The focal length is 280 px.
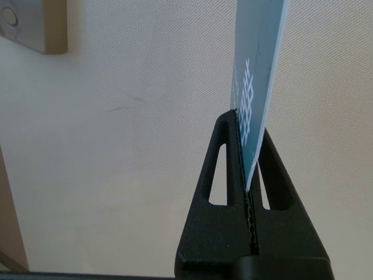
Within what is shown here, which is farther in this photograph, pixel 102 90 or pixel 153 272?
pixel 153 272

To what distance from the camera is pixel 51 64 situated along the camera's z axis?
0.27 m

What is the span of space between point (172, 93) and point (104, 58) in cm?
6.5

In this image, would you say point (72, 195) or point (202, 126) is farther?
point (72, 195)

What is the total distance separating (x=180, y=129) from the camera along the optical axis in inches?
9.58

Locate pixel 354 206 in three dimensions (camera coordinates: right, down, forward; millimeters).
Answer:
(129, 51, 209)

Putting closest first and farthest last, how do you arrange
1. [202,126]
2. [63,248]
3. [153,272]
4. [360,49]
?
[360,49], [202,126], [153,272], [63,248]

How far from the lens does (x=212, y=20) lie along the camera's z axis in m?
0.18

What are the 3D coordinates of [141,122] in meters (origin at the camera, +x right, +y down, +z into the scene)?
(-0.040, -0.015, 0.259)

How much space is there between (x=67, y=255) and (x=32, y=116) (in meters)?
0.26

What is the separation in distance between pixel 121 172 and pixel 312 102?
205 millimetres

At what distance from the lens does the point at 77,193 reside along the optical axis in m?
0.36

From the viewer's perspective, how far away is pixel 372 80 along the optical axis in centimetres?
16.0

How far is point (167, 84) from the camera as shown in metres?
0.23

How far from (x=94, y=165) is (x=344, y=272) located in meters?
0.27

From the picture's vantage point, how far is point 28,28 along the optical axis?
0.24m

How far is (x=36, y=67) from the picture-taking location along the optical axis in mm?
281

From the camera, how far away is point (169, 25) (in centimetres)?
20.0

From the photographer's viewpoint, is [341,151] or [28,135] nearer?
[341,151]

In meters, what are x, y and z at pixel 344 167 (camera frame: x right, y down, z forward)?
(0.114, 0.020, 0.196)

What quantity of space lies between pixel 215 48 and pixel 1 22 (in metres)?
0.18

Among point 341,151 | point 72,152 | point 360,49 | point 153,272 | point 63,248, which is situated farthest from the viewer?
point 63,248

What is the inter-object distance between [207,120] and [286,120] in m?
0.06
